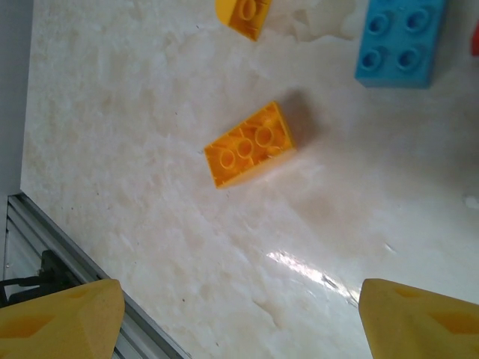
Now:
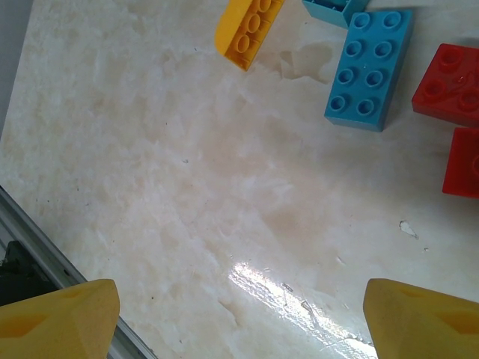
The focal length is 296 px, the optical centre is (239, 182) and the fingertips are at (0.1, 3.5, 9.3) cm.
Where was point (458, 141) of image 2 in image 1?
out of view
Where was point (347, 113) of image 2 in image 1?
[384, 70]
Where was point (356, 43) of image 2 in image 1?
out of view
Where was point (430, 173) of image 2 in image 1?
out of view
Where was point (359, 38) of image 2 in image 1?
out of view
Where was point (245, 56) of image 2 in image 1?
[252, 24]
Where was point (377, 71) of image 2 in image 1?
[421, 10]
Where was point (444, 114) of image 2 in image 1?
out of view
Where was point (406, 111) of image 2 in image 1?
[461, 56]
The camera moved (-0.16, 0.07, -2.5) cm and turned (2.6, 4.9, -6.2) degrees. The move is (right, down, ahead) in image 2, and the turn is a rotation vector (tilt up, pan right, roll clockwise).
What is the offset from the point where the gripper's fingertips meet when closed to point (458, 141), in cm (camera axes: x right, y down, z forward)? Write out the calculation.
In image 1: out of view, so can't triangulate
Depth ~ 13.8 cm
Right of the camera ~ 10.4 cm
Down from the camera ~ -1.9 cm
Offset = (right, down, depth) - fingertips = (10.4, -1.9, 13.8) - (0.1, 3.5, 9.3) = (10.3, -5.4, 4.5) cm
Between the fingers? no
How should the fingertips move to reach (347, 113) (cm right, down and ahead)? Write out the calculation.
In image 1: (384, 70)
Lens distortion: small
Without the rotation = (384, 70) rotated by (-2.6, -4.9, 6.2) degrees = (362, 103)
Parallax in x = 362 - 347 = 15 px
Pixels from centre = 362 - 239 = 123 px
Depth = (focal length * move right - pixels from centre * move ahead) / parallax = (296 * (-0.16) - 123 * (-2.5)) / 15 = (-47.36 - (-307.5)) / 15 = 260.14 / 15 = 17.3 cm
Right of the camera = (x - centre x) * depth / focal length = (347 - 239) * 17.3 / 296 = 6.3 cm
Down from the camera = (y - centre y) * depth / focal length = (113 - 182) * 17.3 / 296 = -4.0 cm
Offset = (right, down, depth) - fingertips = (6.3, -4.0, 17.3) - (0.1, 3.5, 9.3) = (6.2, -7.5, 8.0) cm
Between the fingers? no
